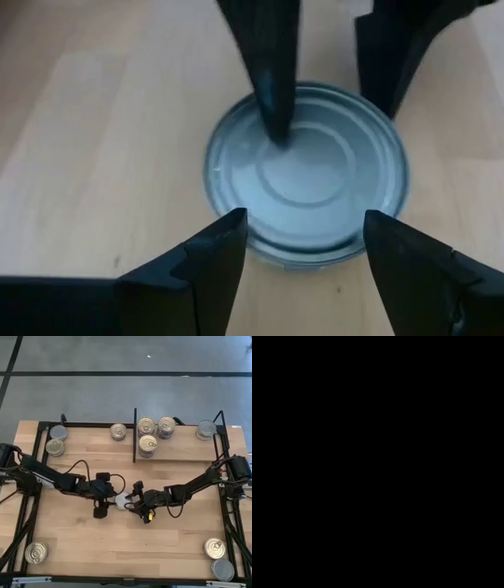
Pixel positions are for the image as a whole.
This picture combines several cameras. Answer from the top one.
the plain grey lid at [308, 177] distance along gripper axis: 21 mm.
